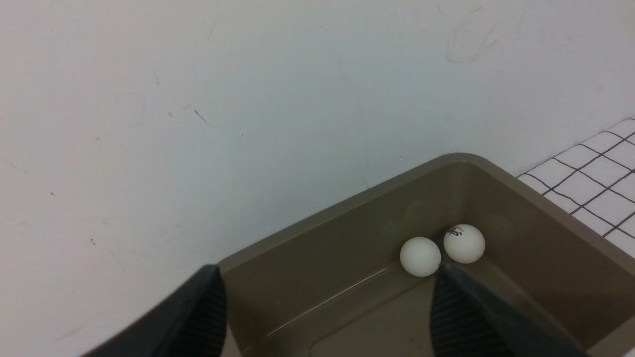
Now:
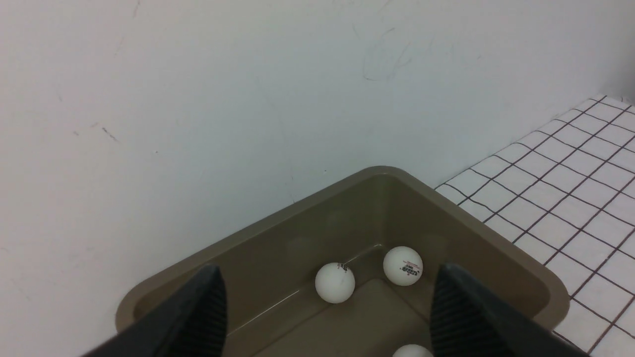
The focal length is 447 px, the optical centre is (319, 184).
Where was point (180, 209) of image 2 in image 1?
[260, 191]
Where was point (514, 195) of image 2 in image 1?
[602, 188]
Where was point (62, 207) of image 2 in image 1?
[156, 184]
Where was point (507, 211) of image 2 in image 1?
[595, 205]
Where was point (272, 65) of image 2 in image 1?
[353, 48]
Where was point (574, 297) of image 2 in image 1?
out of view
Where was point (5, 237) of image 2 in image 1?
[105, 211]
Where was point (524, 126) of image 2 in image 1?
[616, 113]
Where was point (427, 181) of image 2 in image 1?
[509, 169]
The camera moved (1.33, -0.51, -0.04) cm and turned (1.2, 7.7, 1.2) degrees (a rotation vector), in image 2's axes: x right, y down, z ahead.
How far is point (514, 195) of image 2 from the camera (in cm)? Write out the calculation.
Same point in image 1: (602, 188)
Lens distortion: small
Corrected for the turn = (602, 188) rotated by (-1.2, -7.7, -1.2) degrees = (524, 192)
Disparity in x = 524 − 514 = 10 px
Pixels from centre = 524 − 319 = 205 px
Depth = (focal length × move right − pixels from centre × move ahead) / disparity = (447 × 1.33 − 205 × (-0.04)) / 10 = (594.51 − (-8.2)) / 10 = 602.71 / 10 = 60.3 cm
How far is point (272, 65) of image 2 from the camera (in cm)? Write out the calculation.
Same point in image 1: (353, 48)
Lens distortion: small
Corrected for the turn = (353, 48) rotated by (-1.2, -7.7, -1.2) degrees = (290, 58)
Disparity in x = 290 − 272 = 18 px
Pixels from centre = 290 − 319 = -29 px
Depth = (focal length × move right − pixels from centre × move ahead) / disparity = (447 × 1.33 − (-29) × (-0.04)) / 18 = (594.51 − 1.16) / 18 = 593.35 / 18 = 33.0 cm
